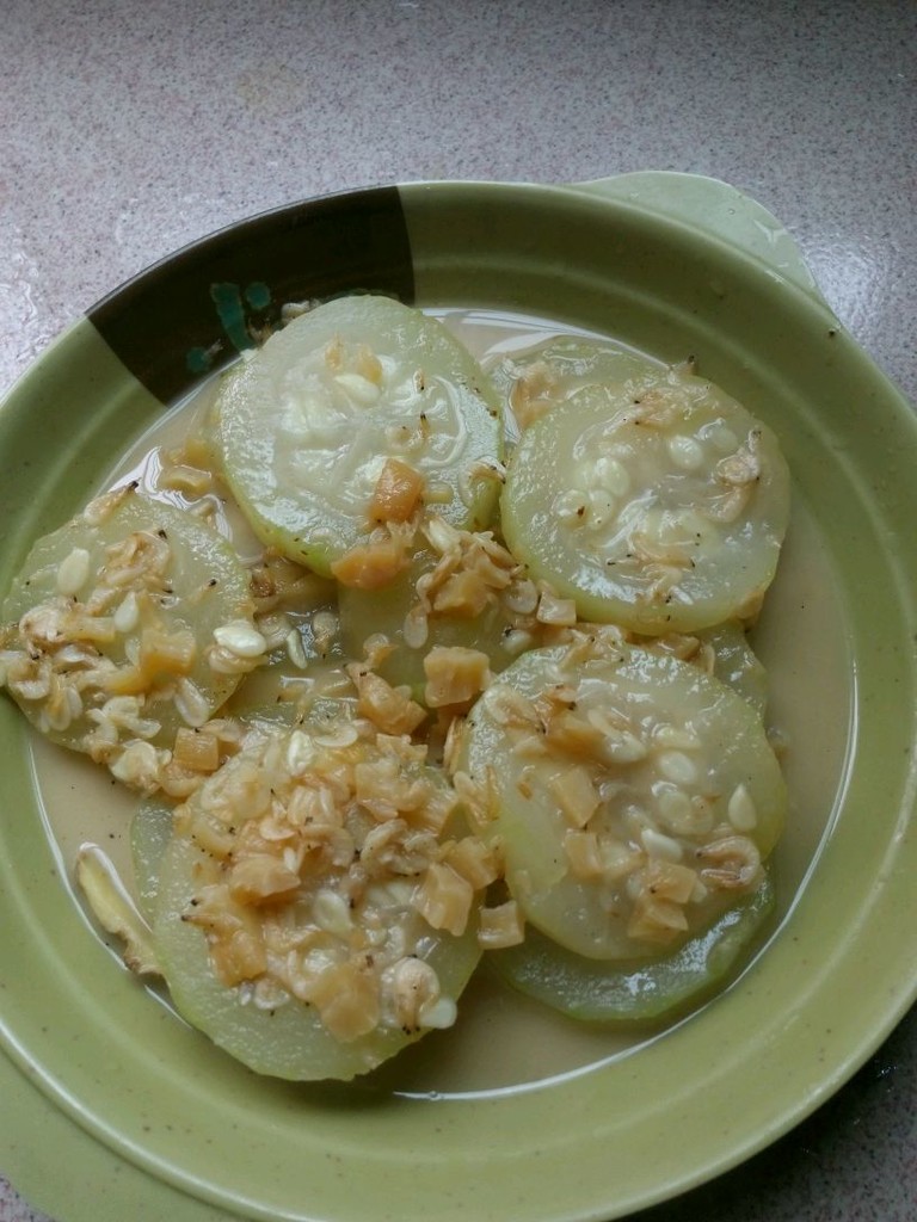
Question: Identify the one closer to the camera: the surface at <664, 894> or the surface at <92, 170>.
Answer: surface at <664, 894>

Question: the camera and the pale green vegetable slice at pixel <315, 902> less than 130mm apart?
Answer: no

Question: If I drew a straight line from the surface at <387, 845> to the pale green vegetable slice at pixel <315, 902>, how long would it be (mm)? Number only.
Answer: 17

Question: What's the depth of the surface at <494, 770> in this frame (mm)? Number only.
Answer: 297

Question: Compute the depth of the surface at <387, 845> in camera coordinates. I need it in mm. Number only.
Answer: 294

Question: Next, the distance between the surface at <92, 170> and the surface at <494, 770>. I need it in mm. Number only.
Answer: 197

